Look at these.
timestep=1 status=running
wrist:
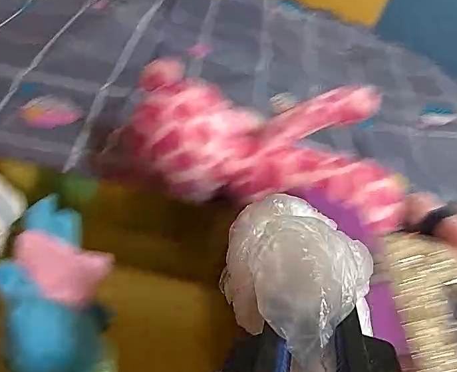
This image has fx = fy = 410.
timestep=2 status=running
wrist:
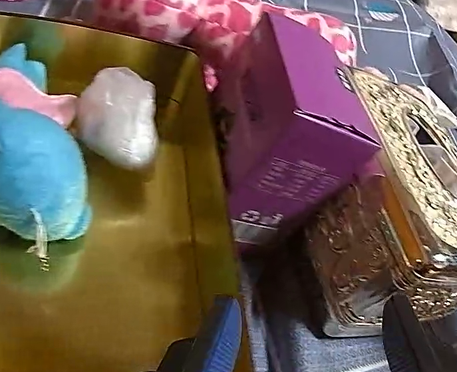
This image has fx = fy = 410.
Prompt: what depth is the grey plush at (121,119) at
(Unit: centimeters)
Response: 22.6 cm

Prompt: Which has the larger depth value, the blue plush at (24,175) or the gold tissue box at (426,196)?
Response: the gold tissue box

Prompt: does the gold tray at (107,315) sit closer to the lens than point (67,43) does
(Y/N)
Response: Y

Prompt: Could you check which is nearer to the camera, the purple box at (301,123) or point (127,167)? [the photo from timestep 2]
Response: the purple box at (301,123)

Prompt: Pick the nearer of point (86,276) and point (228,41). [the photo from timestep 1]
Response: point (86,276)

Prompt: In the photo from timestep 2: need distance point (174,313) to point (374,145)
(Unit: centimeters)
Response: 14.2 cm

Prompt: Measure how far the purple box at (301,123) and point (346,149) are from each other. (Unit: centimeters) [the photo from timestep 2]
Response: 3.4 cm

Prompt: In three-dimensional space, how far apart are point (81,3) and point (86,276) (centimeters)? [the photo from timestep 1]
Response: 50.4 cm

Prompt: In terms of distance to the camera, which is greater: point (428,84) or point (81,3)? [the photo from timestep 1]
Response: point (428,84)

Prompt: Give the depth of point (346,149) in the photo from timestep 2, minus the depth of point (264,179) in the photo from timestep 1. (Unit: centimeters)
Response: -10.1 cm

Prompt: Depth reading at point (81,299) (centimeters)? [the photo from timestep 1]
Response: 23.6 cm

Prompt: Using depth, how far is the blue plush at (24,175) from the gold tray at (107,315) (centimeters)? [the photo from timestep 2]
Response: 8.6 cm

